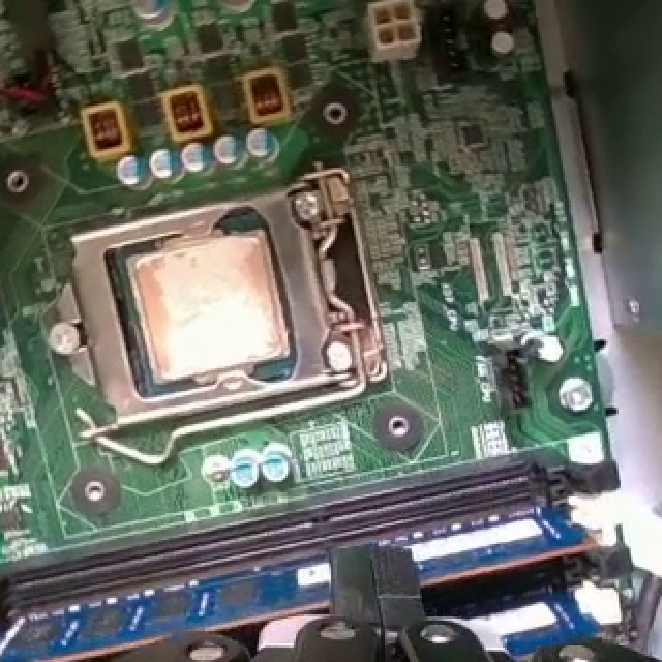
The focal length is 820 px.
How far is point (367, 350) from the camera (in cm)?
19.4
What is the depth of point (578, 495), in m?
0.187
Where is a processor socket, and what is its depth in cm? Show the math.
Location: (236, 305)
Edge pixels: (77, 348), (366, 277)
Apparent size = sqrt((366 - 77)^2 + (348 - 277)^2) = 298 px
True size ≈ 7.0 cm
Depth = focal length * true size / apparent size = 820 * 7.0 / 298 = 19.3 cm
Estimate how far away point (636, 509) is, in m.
0.207
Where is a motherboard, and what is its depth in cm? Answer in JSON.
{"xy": [135, 243], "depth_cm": 18.8}
